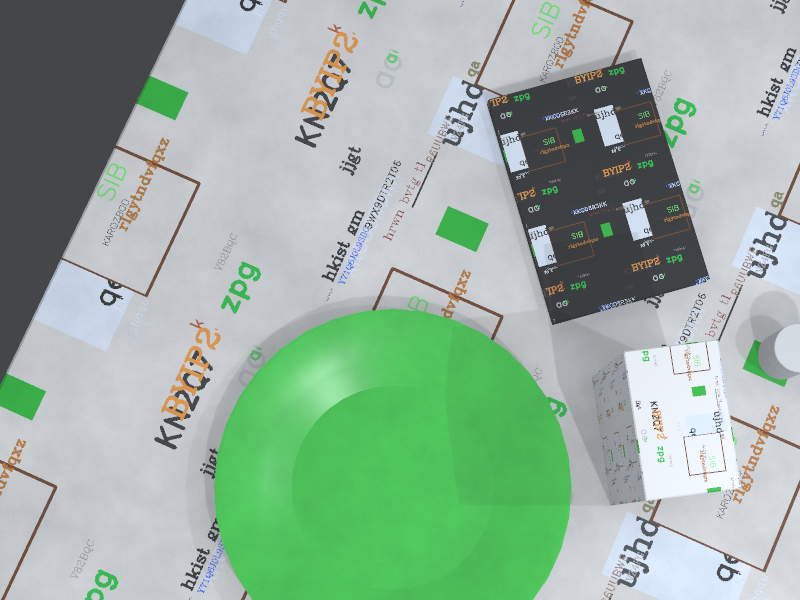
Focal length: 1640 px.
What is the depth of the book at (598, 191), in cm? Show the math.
Real size ≈ 17.3 cm
Edges: (565, 79), (631, 302)
Size in the image = √((631 - 565)² + (302 - 79)²) = 233 px
Distance from the camera = focal length × real size / size in the image = 1640 × 17.3 / 233 = 121.8 cm
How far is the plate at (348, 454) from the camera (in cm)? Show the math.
Real size ≈ 24.9 cm
Edges: (217, 454), (567, 454)
Size in the image = 567 - 217 = 350 px
Distance from the camera = focal length × real size / size in the image = 1640 × 24.9 / 350 = 116.7 cm
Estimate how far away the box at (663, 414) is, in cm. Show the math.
Real size ≈ 9.4 cm
Edges: (654, 347), (676, 496)
Size in the image = √((676 - 654)² + (496 - 347)²) = 151 px
Distance from the camera = focal length × real size / size in the image = 1640 × 9.4 / 151 = 102.1 cm
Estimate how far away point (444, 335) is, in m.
1.19
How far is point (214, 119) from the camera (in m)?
1.23
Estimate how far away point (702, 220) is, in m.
1.22
